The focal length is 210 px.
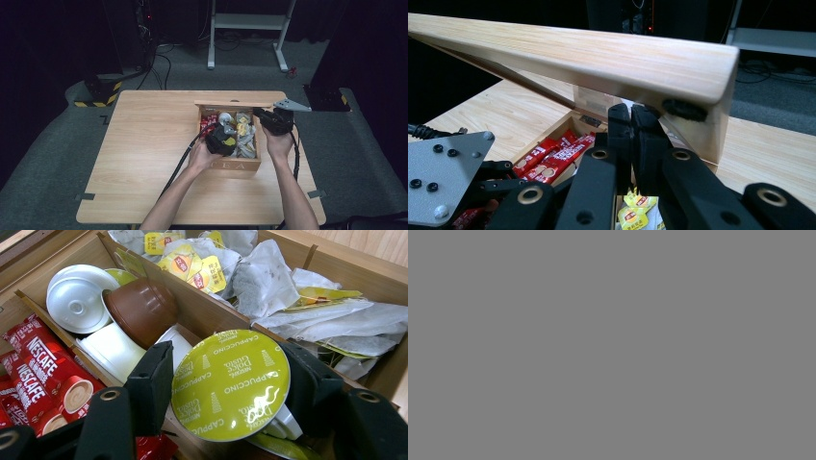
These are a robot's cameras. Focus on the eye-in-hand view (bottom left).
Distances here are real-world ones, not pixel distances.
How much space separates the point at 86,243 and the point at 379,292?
0.20 meters

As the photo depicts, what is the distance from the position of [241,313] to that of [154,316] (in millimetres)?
53

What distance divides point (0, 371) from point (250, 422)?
18.1 centimetres

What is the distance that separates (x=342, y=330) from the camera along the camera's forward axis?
104 mm

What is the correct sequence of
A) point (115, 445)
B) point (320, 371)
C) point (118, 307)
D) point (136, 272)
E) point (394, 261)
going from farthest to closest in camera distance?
point (394, 261)
point (136, 272)
point (118, 307)
point (320, 371)
point (115, 445)

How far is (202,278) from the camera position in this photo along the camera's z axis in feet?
0.49

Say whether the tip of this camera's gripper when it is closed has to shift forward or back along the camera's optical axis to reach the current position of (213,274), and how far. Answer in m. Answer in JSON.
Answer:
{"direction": "forward", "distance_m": 0.036}

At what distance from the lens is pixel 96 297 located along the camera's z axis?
0.13m

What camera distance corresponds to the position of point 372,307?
10.9 centimetres

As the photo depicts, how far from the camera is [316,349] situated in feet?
0.35

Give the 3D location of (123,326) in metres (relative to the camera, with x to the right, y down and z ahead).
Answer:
(-0.047, -0.011, 0.122)

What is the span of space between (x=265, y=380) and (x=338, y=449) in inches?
1.18

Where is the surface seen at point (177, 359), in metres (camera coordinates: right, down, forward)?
(-0.015, 0.008, 0.116)

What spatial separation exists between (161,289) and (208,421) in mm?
92

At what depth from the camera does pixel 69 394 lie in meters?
0.10

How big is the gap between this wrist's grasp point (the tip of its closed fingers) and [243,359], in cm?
3.5

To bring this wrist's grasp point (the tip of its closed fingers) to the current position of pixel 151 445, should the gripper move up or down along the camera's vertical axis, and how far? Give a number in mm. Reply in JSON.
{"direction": "down", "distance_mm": 29}

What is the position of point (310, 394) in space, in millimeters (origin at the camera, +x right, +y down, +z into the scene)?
(36, 17, 70)

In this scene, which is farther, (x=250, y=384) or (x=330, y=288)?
(x=330, y=288)

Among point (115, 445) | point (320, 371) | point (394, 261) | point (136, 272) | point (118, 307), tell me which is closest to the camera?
point (115, 445)

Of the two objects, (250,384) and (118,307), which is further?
(118,307)

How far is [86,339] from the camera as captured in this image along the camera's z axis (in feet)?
0.45

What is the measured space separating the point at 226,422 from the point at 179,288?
3.63 inches

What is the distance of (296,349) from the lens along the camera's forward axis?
85 millimetres

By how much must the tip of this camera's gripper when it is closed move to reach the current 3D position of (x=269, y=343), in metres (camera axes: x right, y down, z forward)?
(0.016, -0.008, -0.031)

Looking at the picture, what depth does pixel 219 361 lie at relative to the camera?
0.08 meters

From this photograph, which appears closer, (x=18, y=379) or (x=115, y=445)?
(x=115, y=445)
